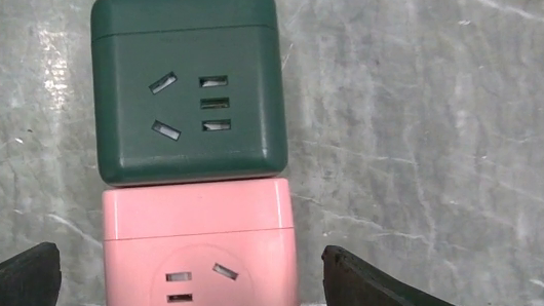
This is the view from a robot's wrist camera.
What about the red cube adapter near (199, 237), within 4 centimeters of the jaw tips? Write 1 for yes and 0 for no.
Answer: 1
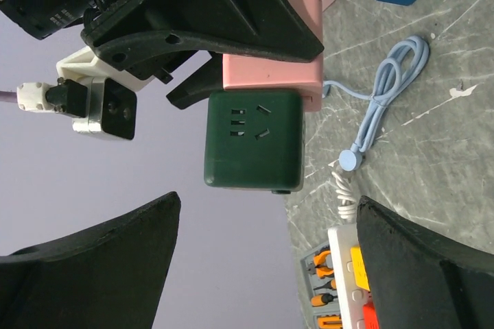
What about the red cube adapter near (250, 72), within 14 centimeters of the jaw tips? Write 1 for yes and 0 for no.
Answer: 1
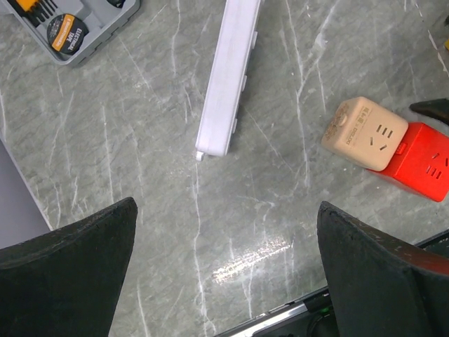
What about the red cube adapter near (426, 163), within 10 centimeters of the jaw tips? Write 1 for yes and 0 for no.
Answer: 0
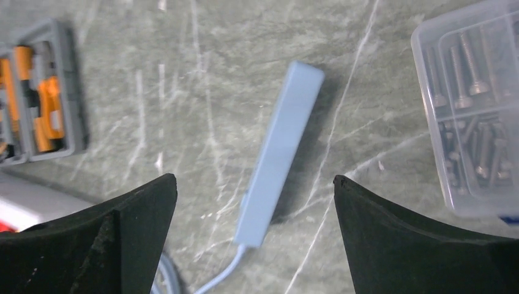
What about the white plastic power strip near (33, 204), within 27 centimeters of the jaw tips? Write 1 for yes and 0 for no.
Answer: 0
